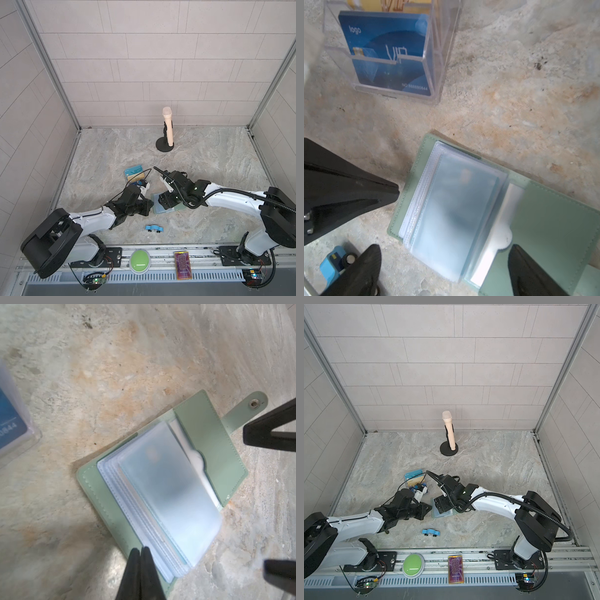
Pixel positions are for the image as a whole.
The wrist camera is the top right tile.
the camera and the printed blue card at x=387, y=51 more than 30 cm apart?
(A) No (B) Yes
(A)
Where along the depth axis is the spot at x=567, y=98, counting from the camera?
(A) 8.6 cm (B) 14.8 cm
(B)
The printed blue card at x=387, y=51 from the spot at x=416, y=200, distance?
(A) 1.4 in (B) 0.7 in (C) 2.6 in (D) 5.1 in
(D)
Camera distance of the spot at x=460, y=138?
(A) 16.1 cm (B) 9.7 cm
(A)
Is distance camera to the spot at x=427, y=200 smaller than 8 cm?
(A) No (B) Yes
(A)
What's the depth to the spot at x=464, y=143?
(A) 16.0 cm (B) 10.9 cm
(A)
